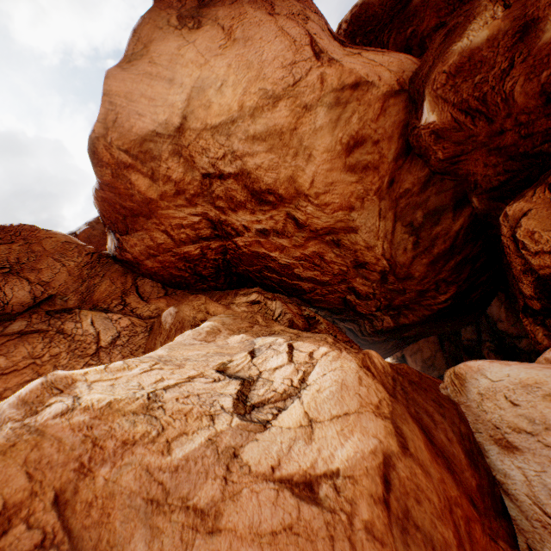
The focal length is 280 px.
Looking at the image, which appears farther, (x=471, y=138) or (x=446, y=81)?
(x=471, y=138)

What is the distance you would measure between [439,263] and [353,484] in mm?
12573

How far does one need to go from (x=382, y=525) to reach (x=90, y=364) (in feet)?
44.7

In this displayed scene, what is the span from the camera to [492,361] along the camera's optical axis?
21.2 feet

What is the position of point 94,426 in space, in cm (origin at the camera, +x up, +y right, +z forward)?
(-248, -298, 453)

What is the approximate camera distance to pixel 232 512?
387 centimetres

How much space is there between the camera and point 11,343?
12688 millimetres

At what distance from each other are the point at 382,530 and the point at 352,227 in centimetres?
1155

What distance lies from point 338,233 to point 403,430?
10.0 metres

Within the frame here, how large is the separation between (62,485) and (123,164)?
43.8 feet

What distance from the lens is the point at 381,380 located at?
666cm

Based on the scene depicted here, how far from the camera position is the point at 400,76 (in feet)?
43.9

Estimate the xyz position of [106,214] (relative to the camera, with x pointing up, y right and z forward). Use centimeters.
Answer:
(364, -1014, 1652)

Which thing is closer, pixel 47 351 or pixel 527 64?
pixel 527 64

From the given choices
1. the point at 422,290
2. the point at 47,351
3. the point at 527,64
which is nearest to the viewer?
the point at 527,64

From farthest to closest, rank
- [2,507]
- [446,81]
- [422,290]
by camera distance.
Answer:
1. [422,290]
2. [446,81]
3. [2,507]

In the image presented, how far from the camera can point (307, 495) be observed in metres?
4.23

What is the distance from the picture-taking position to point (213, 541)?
3.61 metres

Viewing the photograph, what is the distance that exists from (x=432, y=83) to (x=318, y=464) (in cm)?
1364

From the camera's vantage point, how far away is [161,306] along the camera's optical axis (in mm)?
17953

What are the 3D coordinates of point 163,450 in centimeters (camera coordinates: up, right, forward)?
(-282, -181, 443)

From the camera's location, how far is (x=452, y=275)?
48.3ft

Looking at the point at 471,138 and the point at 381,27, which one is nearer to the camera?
the point at 471,138
